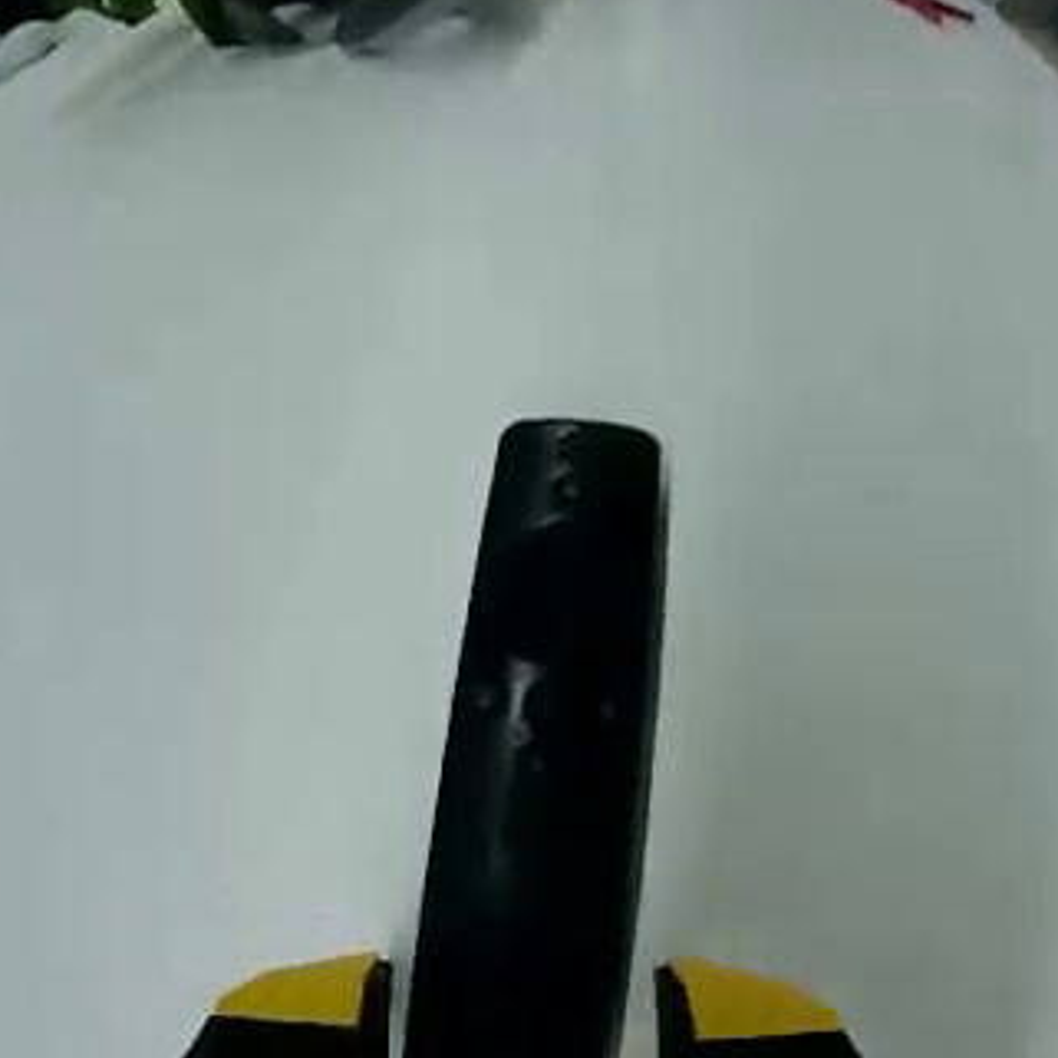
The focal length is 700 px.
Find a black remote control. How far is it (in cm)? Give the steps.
Location: (542, 769)
Edge pixels: (442, 769), (648, 796)
Apparent size = sqrt((648 - 442)^2 + (796 - 769)^2) = 208 px
True size: about 3.9 cm
Depth = focal length * true size / apparent size = 700 * 3.9 / 208 = 13.1 cm
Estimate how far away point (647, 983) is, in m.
0.128
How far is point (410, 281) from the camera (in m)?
0.201
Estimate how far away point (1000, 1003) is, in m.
0.118
